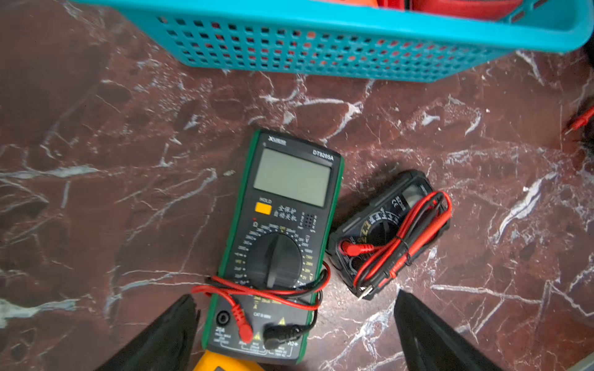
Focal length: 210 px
1. I need the distance from the fingertips to the multimeter at pixel [287, 197]. Use centimeters. No need to be exact. Answer in a sentence.
The straight-line distance between the gripper tips and the multimeter at pixel [287, 197] is 9 centimeters.
2. For the next grasp on the dial at pixel [275, 254], shift left or shift right? Answer in a sentence.
From the hand's current position, the dial at pixel [275, 254] is to the left.
